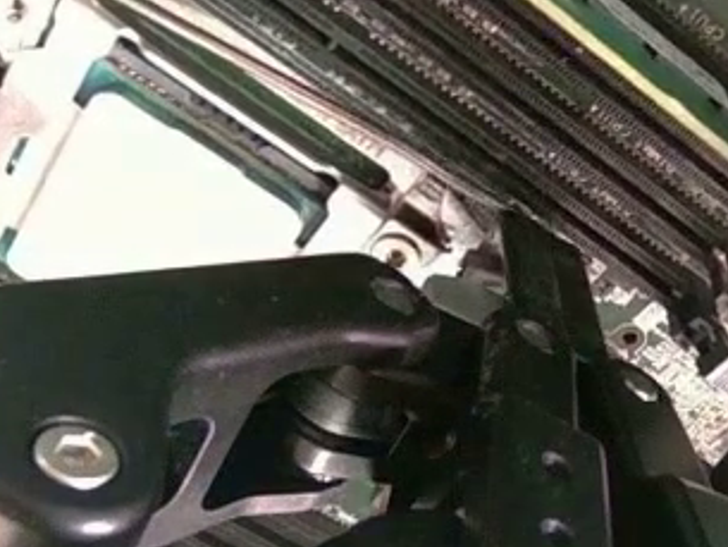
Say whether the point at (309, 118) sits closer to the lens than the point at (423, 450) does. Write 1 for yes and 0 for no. 0
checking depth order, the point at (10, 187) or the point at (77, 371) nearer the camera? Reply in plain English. Closer: the point at (77, 371)
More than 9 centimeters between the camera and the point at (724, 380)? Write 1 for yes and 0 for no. 1
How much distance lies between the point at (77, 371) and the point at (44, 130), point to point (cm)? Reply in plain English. Roughly 9.0 centimeters.
